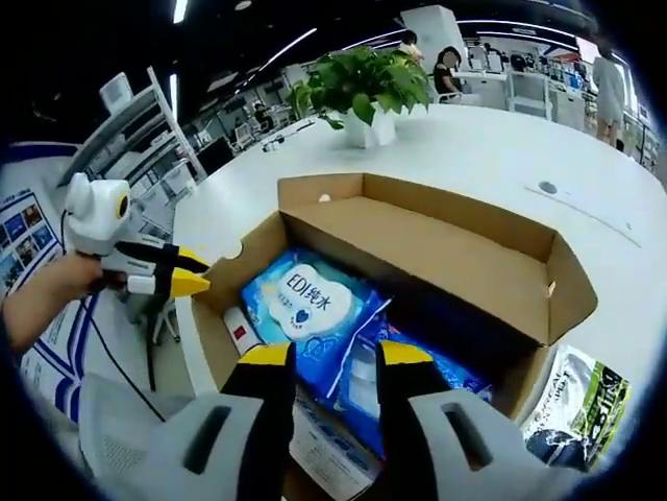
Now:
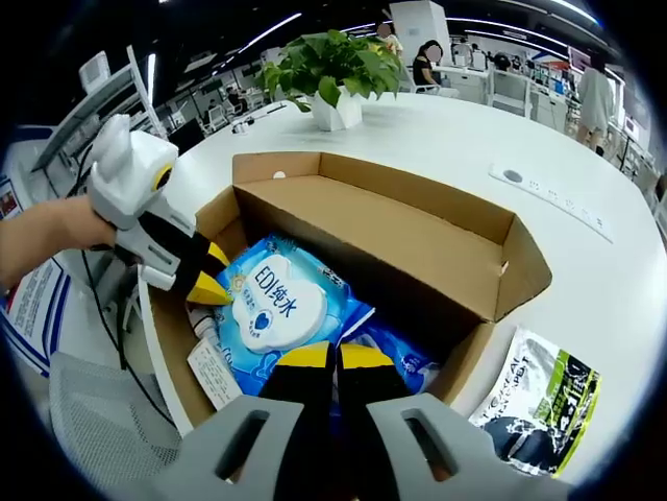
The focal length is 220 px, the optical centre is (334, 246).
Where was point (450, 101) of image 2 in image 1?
[479, 111]
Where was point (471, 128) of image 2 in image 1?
[502, 139]
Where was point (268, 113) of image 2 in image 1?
[297, 130]
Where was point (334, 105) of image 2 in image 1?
[368, 123]
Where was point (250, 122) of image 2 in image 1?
[280, 140]
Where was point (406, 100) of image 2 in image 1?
[436, 112]
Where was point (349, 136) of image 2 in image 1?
[383, 152]
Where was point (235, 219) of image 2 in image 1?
[281, 244]
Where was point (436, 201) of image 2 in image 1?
[482, 222]
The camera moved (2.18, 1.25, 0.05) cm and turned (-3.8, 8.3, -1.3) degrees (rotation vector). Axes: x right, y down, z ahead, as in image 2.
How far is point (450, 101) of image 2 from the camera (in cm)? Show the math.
Same point in image 1: (479, 111)
Lens distortion: too large to triangulate
Estimated depth ≈ 62.5 cm
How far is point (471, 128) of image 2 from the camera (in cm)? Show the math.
Same point in image 1: (502, 139)
Lens distortion: too large to triangulate
Estimated depth ≈ 42.9 cm
